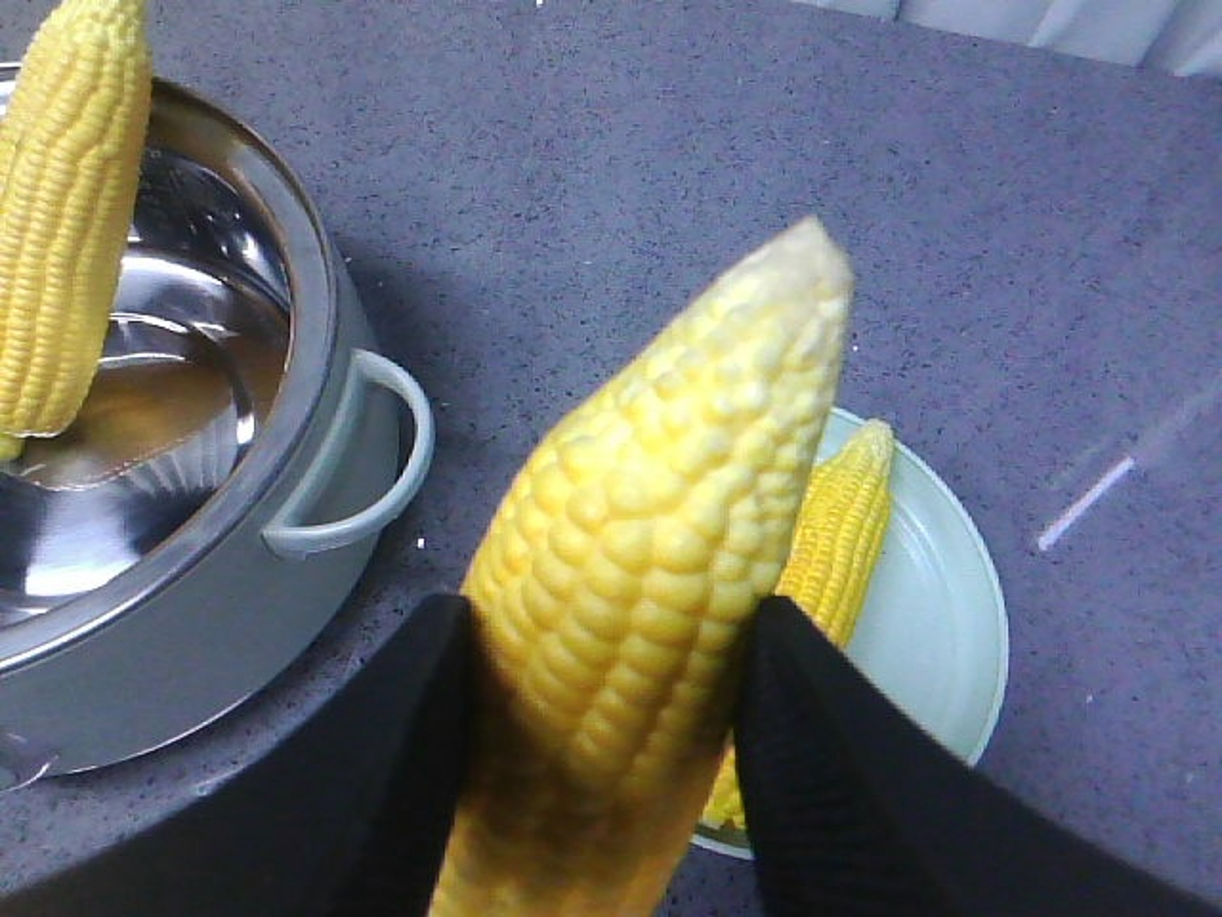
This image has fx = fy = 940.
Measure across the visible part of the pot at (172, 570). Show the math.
True span ≈ 21.2 cm
Edge pixels: (93, 766), (316, 215)
Span in the image = √((316 - 93)² + (766 - 215)²) = 594 px
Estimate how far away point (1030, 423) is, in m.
0.45
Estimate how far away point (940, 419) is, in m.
0.45
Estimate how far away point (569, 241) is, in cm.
50.2
